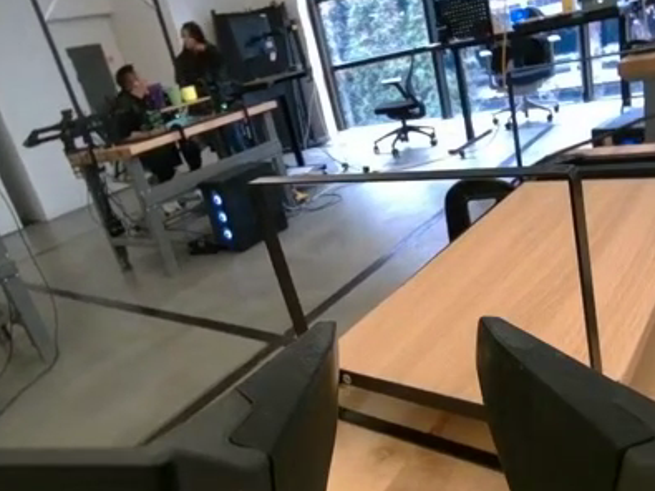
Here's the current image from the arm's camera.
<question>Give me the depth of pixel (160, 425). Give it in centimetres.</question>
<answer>The distance between the camera and pixel (160, 425) comes out to 195 centimeters.</answer>
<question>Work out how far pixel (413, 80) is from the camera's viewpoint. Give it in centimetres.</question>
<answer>Pixel (413, 80) lies at roughly 497 centimeters from the camera.</answer>
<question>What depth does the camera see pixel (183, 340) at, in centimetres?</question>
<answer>The camera is separated from pixel (183, 340) by 256 centimeters.</answer>
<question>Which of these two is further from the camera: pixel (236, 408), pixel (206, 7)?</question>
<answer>Of pixel (236, 408) and pixel (206, 7), the one with the larger depth is pixel (206, 7).</answer>
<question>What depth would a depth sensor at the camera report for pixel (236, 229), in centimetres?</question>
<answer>From the look of it, pixel (236, 229) is 349 centimeters from the camera.</answer>
